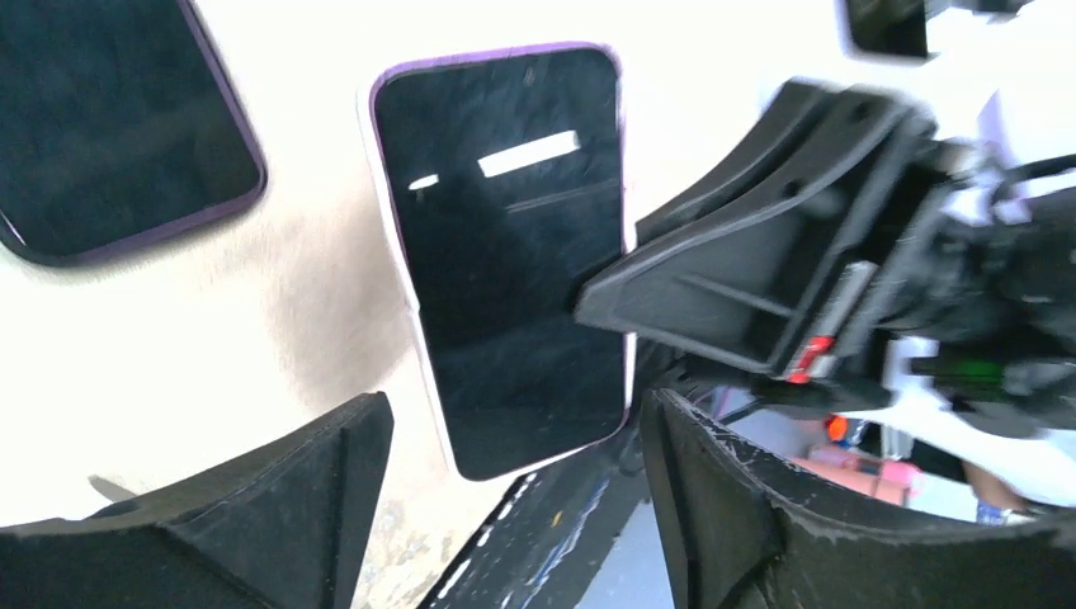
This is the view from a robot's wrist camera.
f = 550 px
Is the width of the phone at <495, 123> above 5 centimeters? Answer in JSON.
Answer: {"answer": true}
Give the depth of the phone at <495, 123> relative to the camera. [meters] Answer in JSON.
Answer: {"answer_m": 0.150}
